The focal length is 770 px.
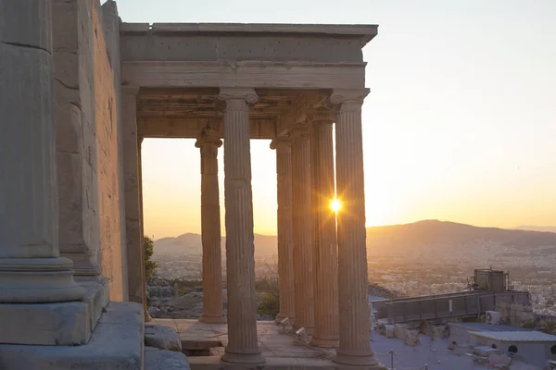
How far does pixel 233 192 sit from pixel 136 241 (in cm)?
330

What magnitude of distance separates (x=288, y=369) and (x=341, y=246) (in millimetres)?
3999

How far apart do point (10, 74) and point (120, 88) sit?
51.1ft

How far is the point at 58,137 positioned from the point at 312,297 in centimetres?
1929

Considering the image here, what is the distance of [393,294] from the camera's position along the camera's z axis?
248ft

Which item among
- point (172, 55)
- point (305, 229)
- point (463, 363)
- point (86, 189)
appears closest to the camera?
point (86, 189)

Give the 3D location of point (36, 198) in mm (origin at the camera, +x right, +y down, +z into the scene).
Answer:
(-2228, 124, 7133)

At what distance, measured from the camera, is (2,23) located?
23.5 feet

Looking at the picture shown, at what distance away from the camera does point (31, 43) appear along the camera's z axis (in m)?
7.23

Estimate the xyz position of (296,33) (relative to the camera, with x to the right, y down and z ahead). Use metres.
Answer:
(0.58, -4.59, 23.42)

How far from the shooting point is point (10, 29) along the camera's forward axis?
7.16 meters

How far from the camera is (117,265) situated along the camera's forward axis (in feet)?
56.4

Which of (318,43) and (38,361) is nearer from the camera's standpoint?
(38,361)

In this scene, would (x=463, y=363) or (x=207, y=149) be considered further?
(x=463, y=363)

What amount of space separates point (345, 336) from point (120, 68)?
10297mm

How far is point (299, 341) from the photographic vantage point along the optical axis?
27016 millimetres

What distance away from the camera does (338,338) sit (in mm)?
25531

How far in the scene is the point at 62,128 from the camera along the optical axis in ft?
33.3

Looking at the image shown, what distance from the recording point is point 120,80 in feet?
73.9

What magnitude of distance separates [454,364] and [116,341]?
33211 millimetres

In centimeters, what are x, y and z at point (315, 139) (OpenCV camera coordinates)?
(129, -158, 2666)

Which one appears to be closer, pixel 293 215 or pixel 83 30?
pixel 83 30

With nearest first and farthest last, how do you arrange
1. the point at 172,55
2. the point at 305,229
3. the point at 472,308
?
the point at 172,55, the point at 305,229, the point at 472,308
